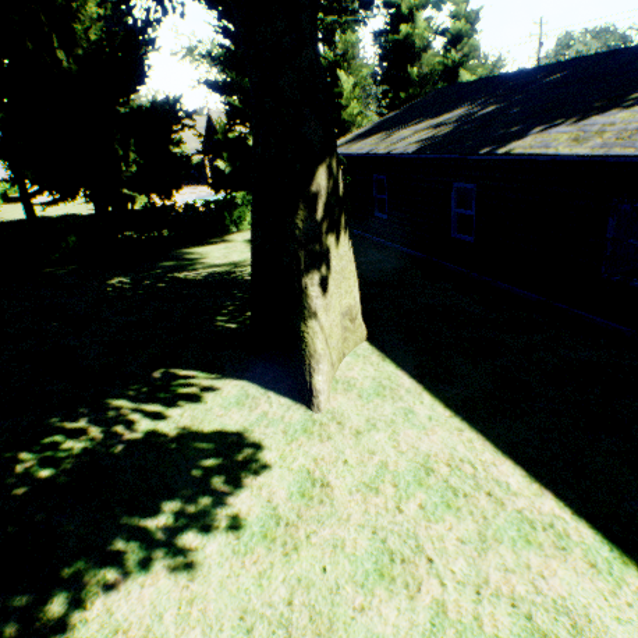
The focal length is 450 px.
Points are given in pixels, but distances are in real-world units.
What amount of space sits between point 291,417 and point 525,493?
3.57 m

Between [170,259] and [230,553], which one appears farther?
[170,259]

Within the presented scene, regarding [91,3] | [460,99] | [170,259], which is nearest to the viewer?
[460,99]

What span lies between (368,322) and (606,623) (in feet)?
23.9

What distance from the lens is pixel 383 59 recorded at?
2698 cm

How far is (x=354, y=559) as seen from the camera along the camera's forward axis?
481 centimetres

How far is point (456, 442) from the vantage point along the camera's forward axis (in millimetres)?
6352

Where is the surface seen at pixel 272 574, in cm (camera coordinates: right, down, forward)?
(-48, 266, 475)

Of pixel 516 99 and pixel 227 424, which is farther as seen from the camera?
pixel 516 99

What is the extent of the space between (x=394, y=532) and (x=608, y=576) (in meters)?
2.10

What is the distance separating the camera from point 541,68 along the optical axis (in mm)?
14370

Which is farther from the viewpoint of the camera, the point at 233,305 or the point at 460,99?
the point at 460,99

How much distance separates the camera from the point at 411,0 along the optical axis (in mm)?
25155

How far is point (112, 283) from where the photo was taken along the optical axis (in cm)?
1582

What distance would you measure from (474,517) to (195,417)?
4.62m

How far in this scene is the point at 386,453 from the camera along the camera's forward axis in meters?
6.29

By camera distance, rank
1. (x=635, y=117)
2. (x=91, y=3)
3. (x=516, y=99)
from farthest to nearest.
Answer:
(x=91, y=3) > (x=516, y=99) > (x=635, y=117)

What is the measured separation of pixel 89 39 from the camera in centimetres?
2341

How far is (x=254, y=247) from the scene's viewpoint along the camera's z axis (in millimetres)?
8606

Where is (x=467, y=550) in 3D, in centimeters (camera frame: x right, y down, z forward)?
(158, 246, 475)

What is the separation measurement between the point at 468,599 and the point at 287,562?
6.10 ft

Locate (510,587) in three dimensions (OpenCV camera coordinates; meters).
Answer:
(1.86, 2.60, 4.34)

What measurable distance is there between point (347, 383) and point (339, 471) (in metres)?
2.25
